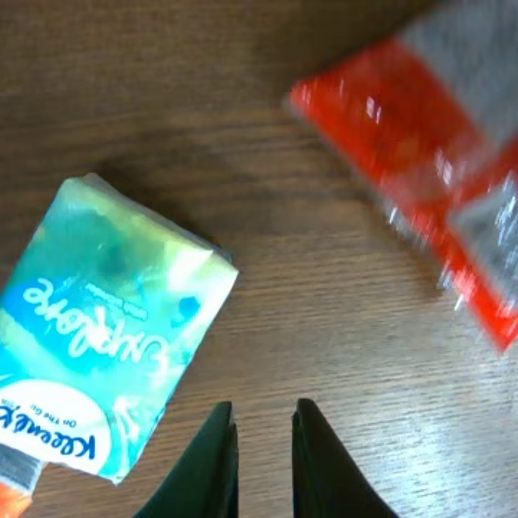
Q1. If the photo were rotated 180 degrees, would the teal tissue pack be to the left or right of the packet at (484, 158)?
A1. Right

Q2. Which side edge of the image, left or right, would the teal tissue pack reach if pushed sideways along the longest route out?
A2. Right

